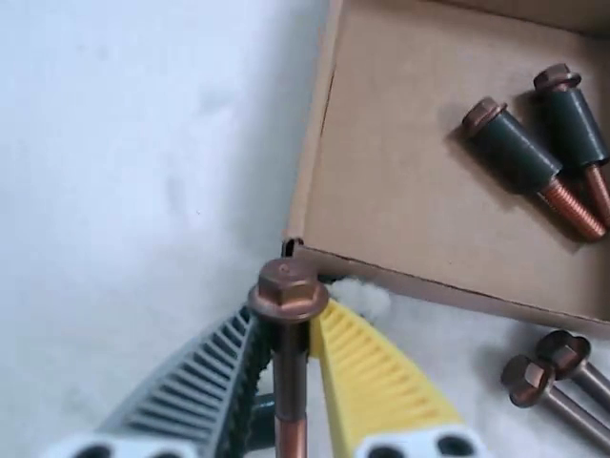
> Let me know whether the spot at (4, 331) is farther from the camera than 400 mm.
No
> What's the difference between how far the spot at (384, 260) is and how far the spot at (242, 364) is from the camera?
About 86 mm
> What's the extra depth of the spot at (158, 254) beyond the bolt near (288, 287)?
About 74 mm
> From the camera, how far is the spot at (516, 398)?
About 160 mm
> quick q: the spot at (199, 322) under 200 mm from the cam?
Yes
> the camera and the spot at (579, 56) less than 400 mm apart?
Yes
